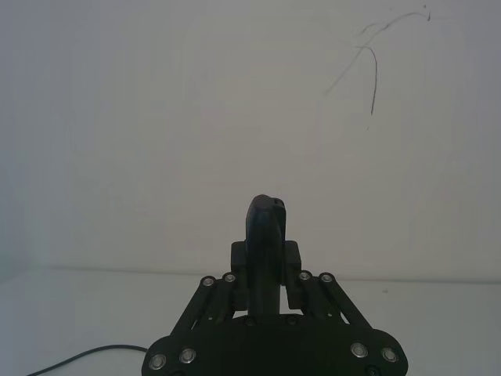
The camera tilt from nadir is 76 deg.
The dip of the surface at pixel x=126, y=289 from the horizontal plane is 0 deg.
